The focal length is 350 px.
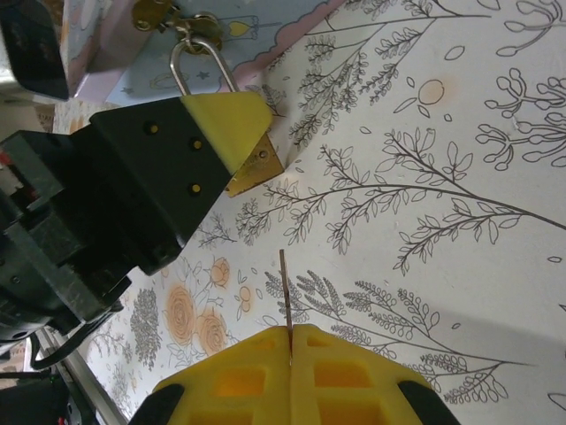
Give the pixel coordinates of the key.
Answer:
[284,288]

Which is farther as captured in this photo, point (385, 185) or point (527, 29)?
point (385, 185)

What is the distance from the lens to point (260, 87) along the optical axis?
188 mm

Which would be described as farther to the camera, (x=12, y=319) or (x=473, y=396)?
(x=12, y=319)

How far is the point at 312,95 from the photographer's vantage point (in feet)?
0.525

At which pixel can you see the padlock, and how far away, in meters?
(256, 168), 0.170 meters

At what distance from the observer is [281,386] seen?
0.063 meters

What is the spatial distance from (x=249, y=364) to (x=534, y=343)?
80 millimetres

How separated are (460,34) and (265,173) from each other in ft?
0.319

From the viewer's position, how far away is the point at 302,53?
167 millimetres

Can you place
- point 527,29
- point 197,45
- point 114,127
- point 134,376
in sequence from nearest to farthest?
point 527,29, point 114,127, point 197,45, point 134,376

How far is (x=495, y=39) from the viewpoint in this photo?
106 mm

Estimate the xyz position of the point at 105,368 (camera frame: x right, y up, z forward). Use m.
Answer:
(-0.177, -0.154, 0.336)

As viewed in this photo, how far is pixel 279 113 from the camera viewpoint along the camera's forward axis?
0.578 feet

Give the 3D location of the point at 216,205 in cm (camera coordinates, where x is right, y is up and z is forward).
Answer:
(-4.3, 0.4, 21.2)

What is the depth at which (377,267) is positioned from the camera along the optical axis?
0.131m

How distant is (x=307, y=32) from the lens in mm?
165

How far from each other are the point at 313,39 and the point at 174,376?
15.2cm
